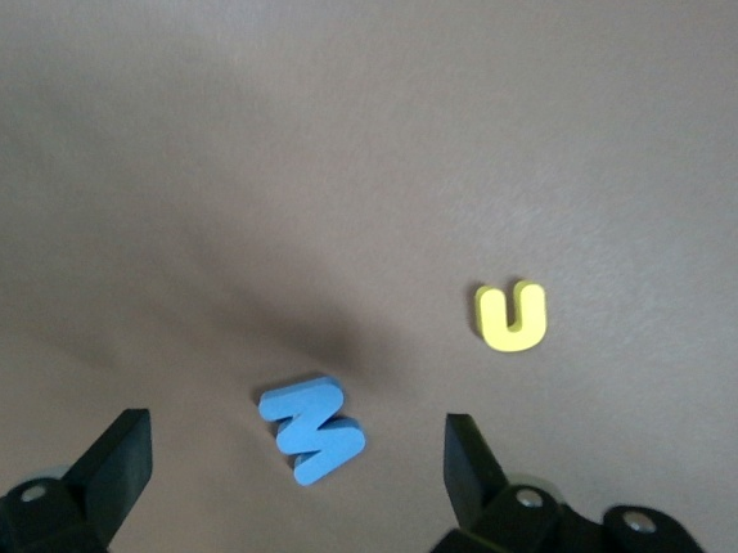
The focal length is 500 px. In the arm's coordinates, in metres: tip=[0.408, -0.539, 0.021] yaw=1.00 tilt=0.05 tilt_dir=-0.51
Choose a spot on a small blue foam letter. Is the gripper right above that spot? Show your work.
Small blue foam letter: at (311, 430)
Going straight down, the gripper lands at: (302, 409)
Error right in the image ≈ 0.003 m
Error up in the image ≈ -0.009 m
Image right, in the arm's axes = (cos(yaw), sin(yaw)) = (cos(1.00), sin(1.00)) = (0.540, 0.841)
Image up, in the arm's axes = (-sin(yaw), cos(yaw)) = (-0.841, 0.540)
Move = error right × image right + error up × image up = 0.003 × (0.540, 0.841) + (-0.009) × (-0.841, 0.540) = (0.009, -0.002) m
Goal = tip + move = (0.408, -0.539) + (0.009, -0.002) = (0.417, -0.541) m
Length of the move = √(0.009² + (-0.002)²) = 0.009 m
Lined up (within 0.02 m)? 0.009 < 0.02, so yes
